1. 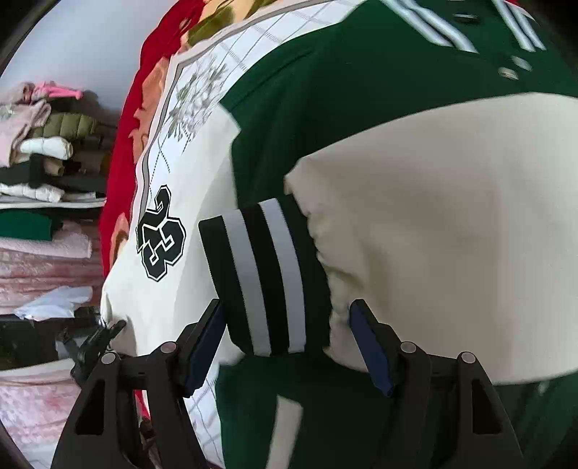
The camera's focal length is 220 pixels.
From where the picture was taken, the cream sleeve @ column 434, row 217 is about 9.4 cm away.
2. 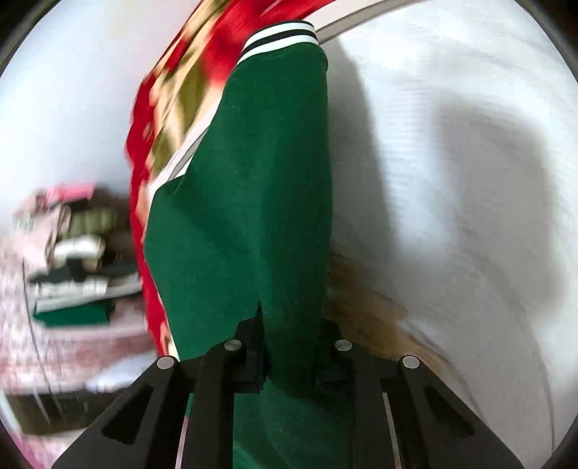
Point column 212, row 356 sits 6.7 cm from the camera.
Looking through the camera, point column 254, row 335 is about 8.3 cm away.
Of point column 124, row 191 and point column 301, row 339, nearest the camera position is point column 301, row 339.
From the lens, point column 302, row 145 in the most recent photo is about 8.3 cm away.
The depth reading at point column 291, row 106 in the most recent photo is 8.4 cm.
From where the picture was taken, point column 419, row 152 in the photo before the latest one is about 9.3 cm away.
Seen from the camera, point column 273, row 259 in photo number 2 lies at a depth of 8.3 cm.
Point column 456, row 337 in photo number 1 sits 8.5 cm from the camera.
